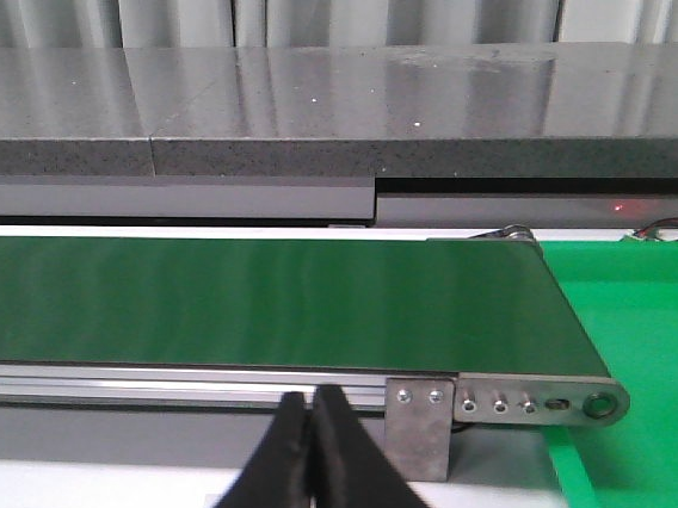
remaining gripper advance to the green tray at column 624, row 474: 6.0 in
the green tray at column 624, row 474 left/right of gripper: right
